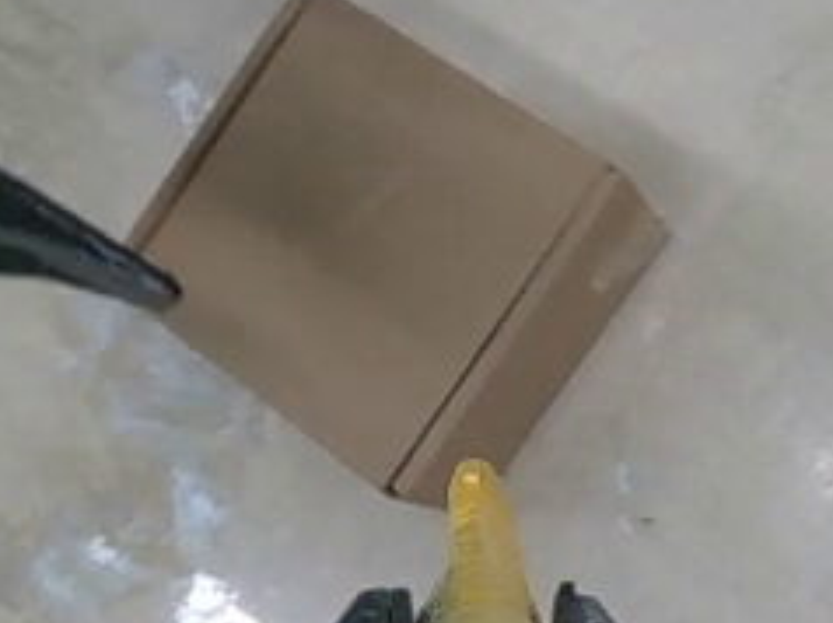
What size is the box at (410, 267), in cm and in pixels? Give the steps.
Real size ≈ 12.4 cm
Opposite edges: (203, 122), (567, 377)
Apparent size = √((567 - 203)² + (377 - 122)²) = 444 px
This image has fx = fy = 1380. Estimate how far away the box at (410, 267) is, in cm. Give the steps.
Depth = focal length · real size / apparent size = 1380 · 12.4 / 444 = 38.5 cm
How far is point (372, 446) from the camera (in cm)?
35.7
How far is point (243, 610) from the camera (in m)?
0.430
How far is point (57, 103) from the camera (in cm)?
47.4
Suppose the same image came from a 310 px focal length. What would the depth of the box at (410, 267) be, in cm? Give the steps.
Depth = focal length · real size / apparent size = 310 · 12.4 / 444 = 8.7 cm
